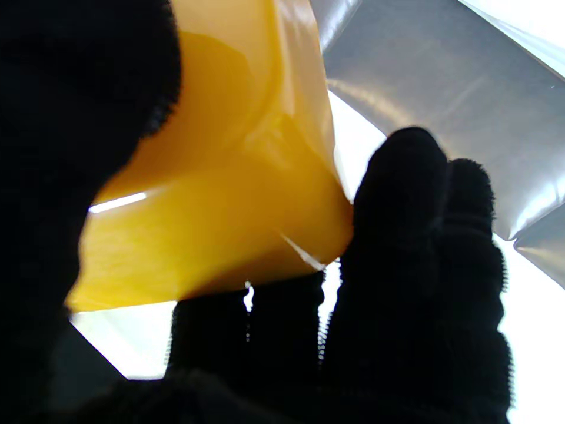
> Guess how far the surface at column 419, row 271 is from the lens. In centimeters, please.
8.3 cm
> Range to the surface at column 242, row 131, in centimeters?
7.0 cm
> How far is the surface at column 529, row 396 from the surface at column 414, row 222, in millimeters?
659 mm
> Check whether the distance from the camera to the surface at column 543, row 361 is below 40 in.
yes
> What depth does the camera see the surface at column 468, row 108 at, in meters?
0.439 m
